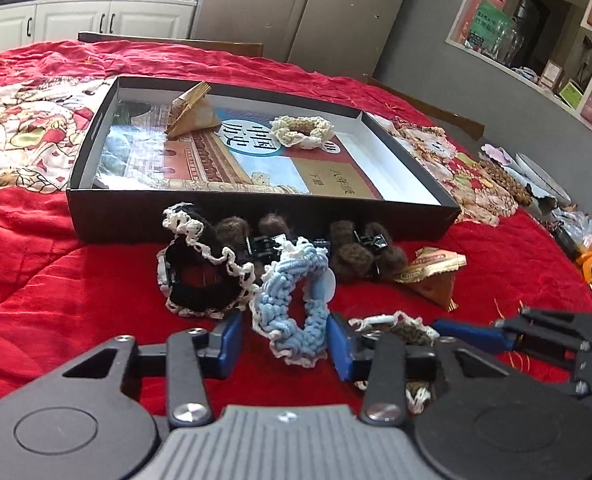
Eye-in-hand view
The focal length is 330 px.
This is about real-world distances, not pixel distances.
Estimate the distance that separates the spot at 269,360 and the spot at 390,274.
11 cm
When you look at this picture and think about how far things are from the camera, which would you say is nearer, the spot at 178,154 or the spot at 269,360?
the spot at 269,360
The spot at 178,22 — depth?
136 cm
What distance separates the spot at 390,274 from the camera?
23 cm
i need the depth for the spot at 270,180
28 cm
From where this photo was taken, how far away is the spot at 521,127?
89 cm
Measure the straight-line distance from the spot at 270,180 to the spot at 178,154.
8 cm
